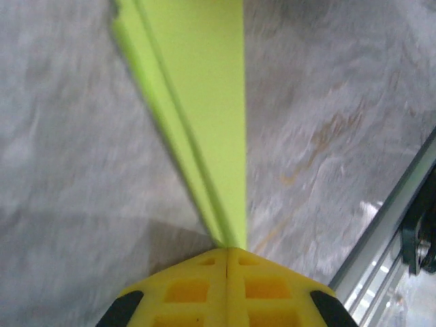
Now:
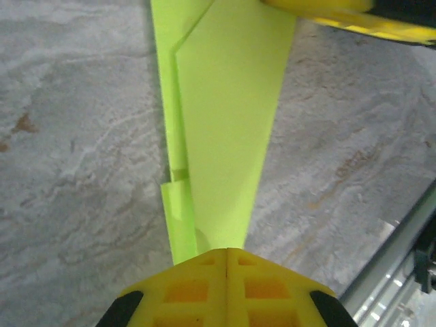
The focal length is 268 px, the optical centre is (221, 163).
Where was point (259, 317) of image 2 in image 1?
on the gripper
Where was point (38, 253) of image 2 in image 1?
out of view
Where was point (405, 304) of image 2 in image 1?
[394, 289]
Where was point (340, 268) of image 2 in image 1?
[324, 255]
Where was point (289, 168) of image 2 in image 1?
[250, 129]
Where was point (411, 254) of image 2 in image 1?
[398, 235]
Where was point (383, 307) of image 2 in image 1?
[372, 294]
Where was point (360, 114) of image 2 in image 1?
[337, 66]
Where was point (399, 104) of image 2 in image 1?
[381, 60]
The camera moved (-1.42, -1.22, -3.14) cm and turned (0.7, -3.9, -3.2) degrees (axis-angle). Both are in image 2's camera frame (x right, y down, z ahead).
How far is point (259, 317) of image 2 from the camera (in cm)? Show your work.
Same point in image 1: it moves with the camera, so can't triangulate
Depth by eye ~ 5.8 cm
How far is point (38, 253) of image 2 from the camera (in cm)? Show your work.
Same point in image 1: out of view, so can't triangulate
Depth by eye ~ 7.2 cm
